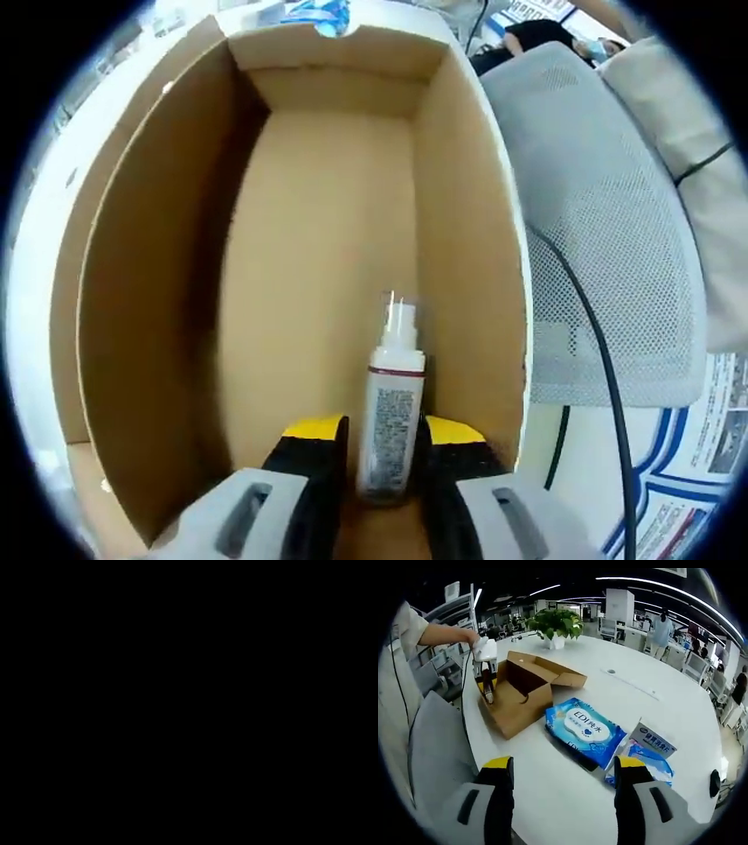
**Question:** Distance from the small white spray bottle @ x=393, y=384 to the spot at x=420, y=120? Report lengths in cm. Return JSON.
**Answer:** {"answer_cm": 18.8}

**Question:** Taking depth into account, what's the distance between the open brown cardboard shoe box @ x=316, y=234 and the spot at x=400, y=230? Report lengths in cm. Return JSON.
**Answer:** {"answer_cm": 5.5}

**Question:** How far off is the spot at x=400, y=230 from whoever took this picture? Report lengths in cm. Return JSON.
**Answer:** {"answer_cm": 15.8}

**Question:** How far is it from the spot at x=418, y=176 over to the spot at x=584, y=209? Report lengths in cm. Return JSON.
**Answer:** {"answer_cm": 17.3}

**Question:** What's the 3D distance the spot at x=266, y=143 to the spot at x=405, y=421? Report lengths in cm. Return JSON.
**Answer:** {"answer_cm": 20.7}

**Question:** What's the camera's distance to the spot at x=584, y=209? Report lengths in cm. Return JSON.
**Answer:** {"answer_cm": 17.0}

**Question:** Is the camera closer to the small white spray bottle @ x=393, y=384 than to the open brown cardboard shoe box @ x=316, y=234? Return JSON.
**Answer:** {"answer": true}

**Question:** Give me the range from the camera to the spot at x=266, y=143. Report lengths in cm. Return JSON.
**Answer:** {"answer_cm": 14.1}

